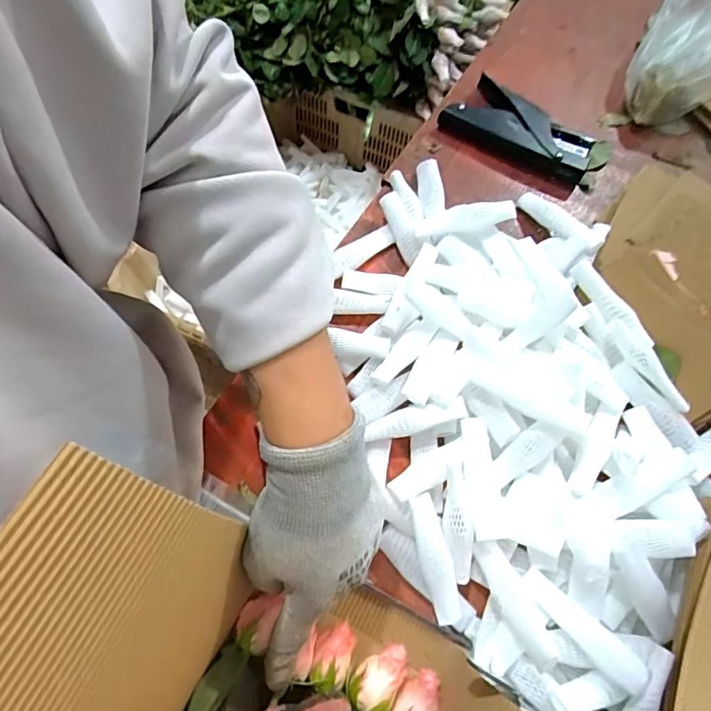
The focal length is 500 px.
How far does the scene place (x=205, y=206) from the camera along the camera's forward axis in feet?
0.775

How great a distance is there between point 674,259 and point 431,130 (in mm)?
266

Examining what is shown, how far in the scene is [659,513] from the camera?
14.10 inches

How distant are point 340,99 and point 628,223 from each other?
0.883 meters

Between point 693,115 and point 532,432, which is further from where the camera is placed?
point 693,115

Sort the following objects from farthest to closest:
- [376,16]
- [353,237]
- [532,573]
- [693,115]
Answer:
[376,16] → [693,115] → [353,237] → [532,573]

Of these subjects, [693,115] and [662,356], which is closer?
[662,356]

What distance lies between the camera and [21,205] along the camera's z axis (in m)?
0.181

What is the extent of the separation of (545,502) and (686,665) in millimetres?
120

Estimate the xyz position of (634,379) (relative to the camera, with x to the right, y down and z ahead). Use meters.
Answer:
(0.229, 0.020, 0.412)

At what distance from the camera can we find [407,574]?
0.373m

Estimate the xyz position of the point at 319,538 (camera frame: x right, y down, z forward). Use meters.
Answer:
(-0.019, 0.096, 0.265)

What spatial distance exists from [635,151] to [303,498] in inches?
20.48

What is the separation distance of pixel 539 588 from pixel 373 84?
103.5 centimetres

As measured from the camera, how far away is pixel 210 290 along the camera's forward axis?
9.64 inches

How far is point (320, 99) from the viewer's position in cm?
120.6

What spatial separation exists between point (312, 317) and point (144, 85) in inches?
4.77

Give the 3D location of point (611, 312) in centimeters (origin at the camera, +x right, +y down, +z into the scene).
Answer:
(21.8, -3.7, 42.8)

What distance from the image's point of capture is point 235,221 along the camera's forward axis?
0.787 feet

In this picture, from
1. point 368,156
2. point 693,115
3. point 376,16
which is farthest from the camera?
point 368,156

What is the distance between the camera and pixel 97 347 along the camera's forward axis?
0.232 metres

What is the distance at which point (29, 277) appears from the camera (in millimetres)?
185

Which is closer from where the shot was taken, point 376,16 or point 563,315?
point 563,315
